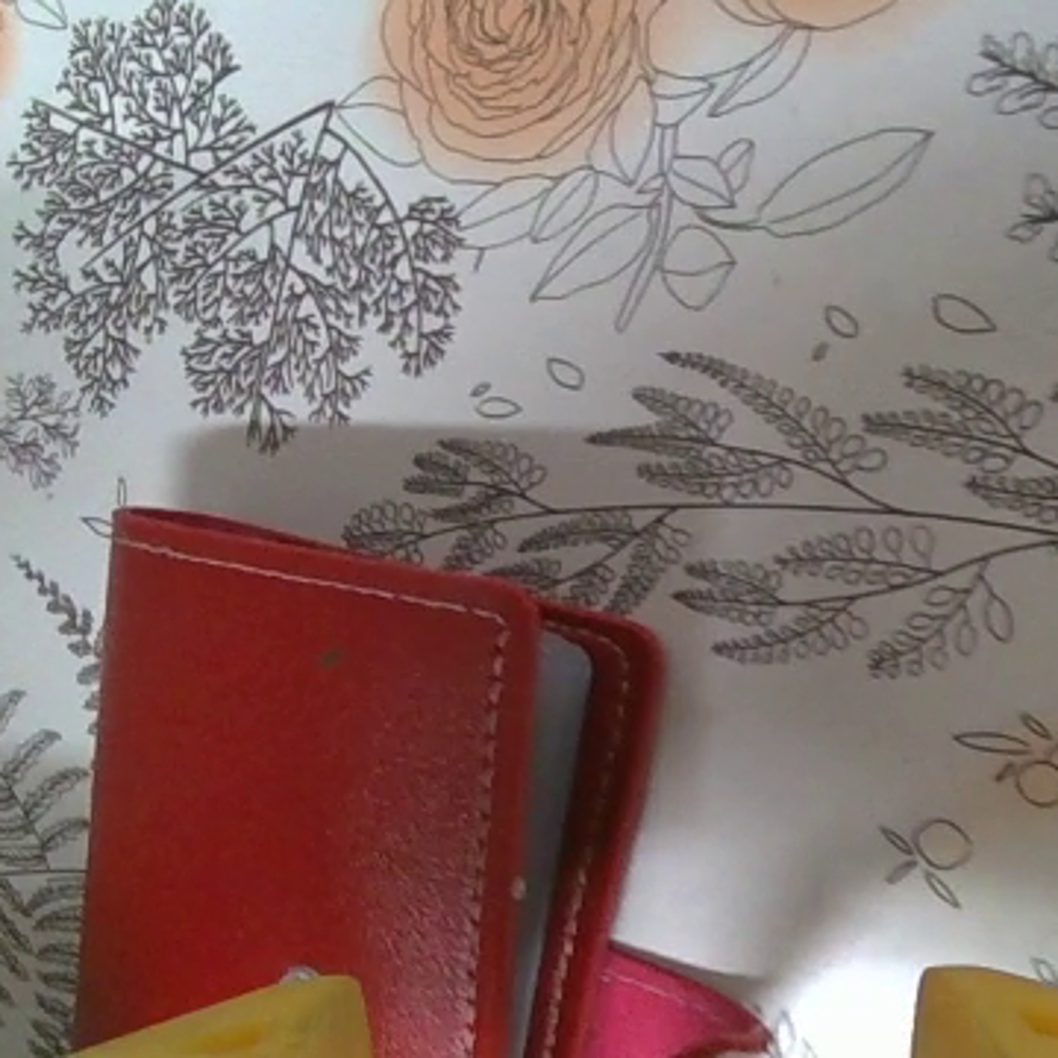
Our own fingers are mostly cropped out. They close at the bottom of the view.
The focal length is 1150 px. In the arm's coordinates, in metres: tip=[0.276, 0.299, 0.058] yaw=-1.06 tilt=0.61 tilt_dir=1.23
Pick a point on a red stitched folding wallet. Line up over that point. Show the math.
Red stitched folding wallet: pixel (374, 765)
Where the gripper would land: (796, 893)
Error right in the image ~ -0.037 m
Error up in the image ~ 0.017 m
Image right, in the arm's axes = (cos(yaw), sin(yaw)) = (cos(-1.06), sin(-1.06)) = (0.489, -0.872)
Image up, in the arm's axes = (-sin(yaw), cos(yaw)) = (0.872, 0.489)
Move = error right * image right + error up * image up = -0.037 * (0.489, -0.872) + 0.017 * (0.872, 0.489) = (-0.003, 0.041) m
Target = tip + move = (0.276, 0.299) + (-0.003, 0.041) = (0.273, 0.340) m
Distance to move = sqrt((-0.003)**2 + 0.041**2) = 0.041 m
Lined up before moving (within 0.02 m)? 0.041 >= 0.02, so no
